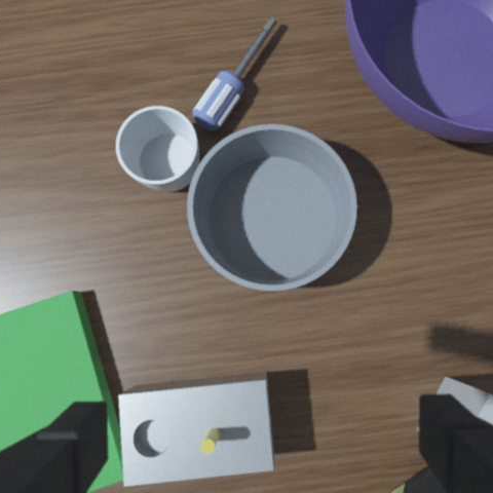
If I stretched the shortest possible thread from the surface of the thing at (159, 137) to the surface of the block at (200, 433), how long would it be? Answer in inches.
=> Around 5in
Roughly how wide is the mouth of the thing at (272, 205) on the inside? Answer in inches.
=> Around 4in
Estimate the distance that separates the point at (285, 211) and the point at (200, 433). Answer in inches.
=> Around 6in
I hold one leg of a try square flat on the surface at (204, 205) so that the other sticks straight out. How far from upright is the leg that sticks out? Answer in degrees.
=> Around 81 degrees
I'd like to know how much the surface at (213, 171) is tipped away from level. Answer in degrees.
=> Around 83 degrees
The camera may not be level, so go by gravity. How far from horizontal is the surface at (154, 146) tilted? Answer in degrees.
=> Around 1 degree
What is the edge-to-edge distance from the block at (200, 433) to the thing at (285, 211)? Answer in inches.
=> Around 2in
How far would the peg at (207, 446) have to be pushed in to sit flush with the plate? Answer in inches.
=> Around 1in
